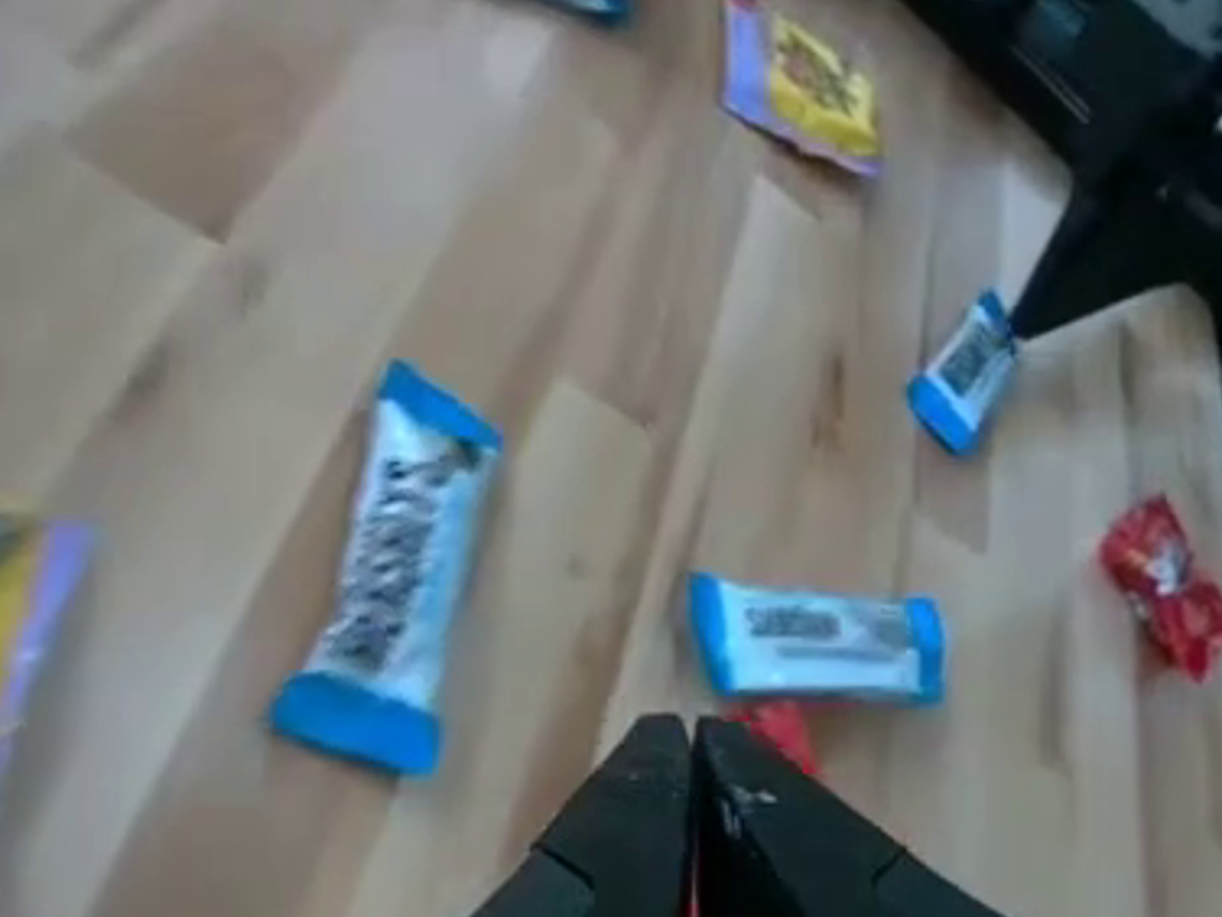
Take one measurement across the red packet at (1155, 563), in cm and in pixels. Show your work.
True span ≈ 6.9 cm
Edges: (1123, 514), (1215, 652)
Span in pixels = √((1215 - 1123)² + (652 - 514)²) = 166 px
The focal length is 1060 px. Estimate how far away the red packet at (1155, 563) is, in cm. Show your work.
Distance from the camera = focal length × true span / span in pixels = 1060 × 6.9 / 166 = 44.1 cm
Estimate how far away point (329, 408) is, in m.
0.246
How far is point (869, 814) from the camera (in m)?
0.299
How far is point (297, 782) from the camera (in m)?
0.210
